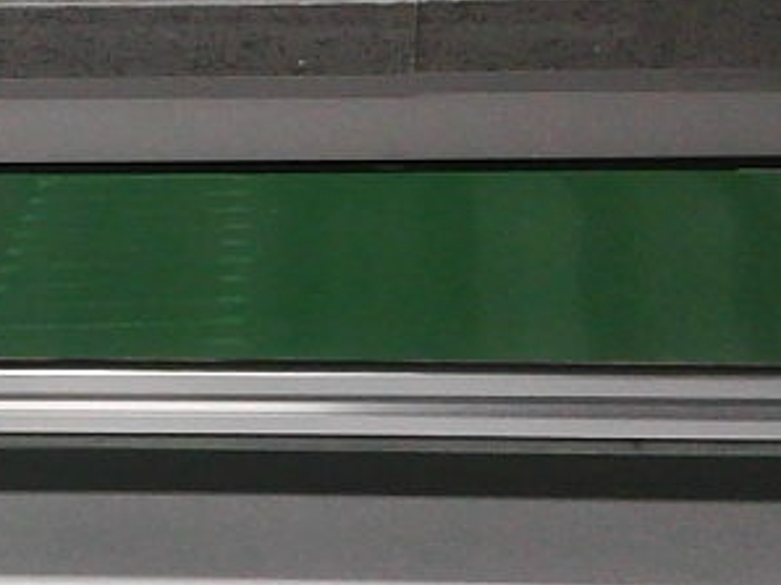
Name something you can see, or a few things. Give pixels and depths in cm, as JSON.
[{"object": "aluminium conveyor side rail", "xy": [38, 405], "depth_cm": 36.7}, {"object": "green conveyor belt", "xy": [716, 268], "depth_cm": 40.4}]
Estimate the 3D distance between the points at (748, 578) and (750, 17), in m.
0.361
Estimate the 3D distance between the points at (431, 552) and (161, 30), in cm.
35.1
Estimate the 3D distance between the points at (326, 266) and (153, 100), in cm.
30.0
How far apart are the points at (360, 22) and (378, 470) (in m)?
0.292
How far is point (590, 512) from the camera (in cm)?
40.3
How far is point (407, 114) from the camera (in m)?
0.680
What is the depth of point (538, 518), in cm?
40.2
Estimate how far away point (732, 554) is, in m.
0.382
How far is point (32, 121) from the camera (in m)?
0.692
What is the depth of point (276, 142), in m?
0.694
